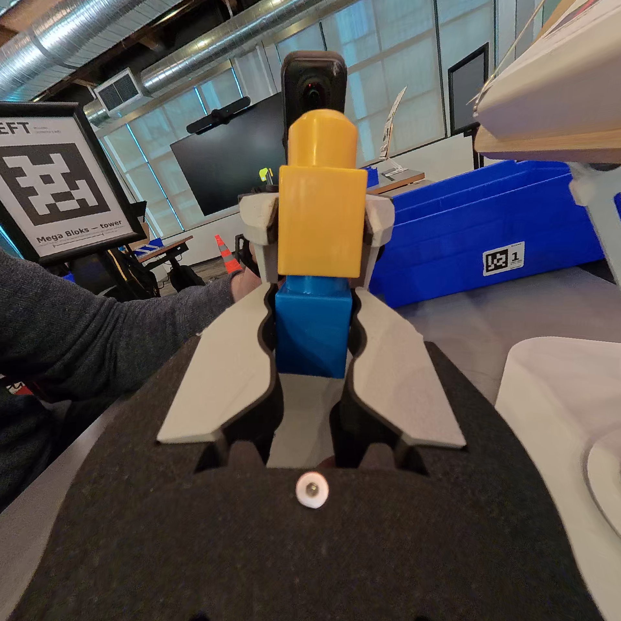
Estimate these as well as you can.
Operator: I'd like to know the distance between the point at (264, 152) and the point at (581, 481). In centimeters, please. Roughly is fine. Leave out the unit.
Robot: 391
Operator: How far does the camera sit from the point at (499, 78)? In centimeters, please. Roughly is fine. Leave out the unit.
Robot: 11
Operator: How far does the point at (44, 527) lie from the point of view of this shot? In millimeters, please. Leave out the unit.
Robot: 210
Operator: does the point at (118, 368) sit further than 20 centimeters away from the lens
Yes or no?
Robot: Yes
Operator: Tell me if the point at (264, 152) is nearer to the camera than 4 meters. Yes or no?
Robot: Yes
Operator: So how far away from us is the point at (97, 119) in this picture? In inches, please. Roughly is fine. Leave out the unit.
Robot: 159
